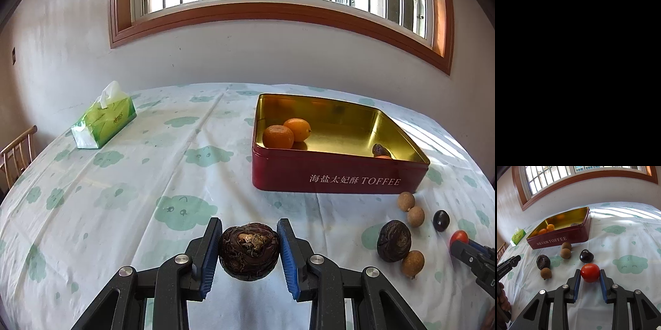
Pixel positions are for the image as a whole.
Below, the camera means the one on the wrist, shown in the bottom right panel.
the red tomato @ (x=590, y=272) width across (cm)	2.9
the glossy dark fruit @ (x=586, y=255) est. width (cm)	2.7
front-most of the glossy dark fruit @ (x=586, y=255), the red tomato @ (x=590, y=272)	red tomato
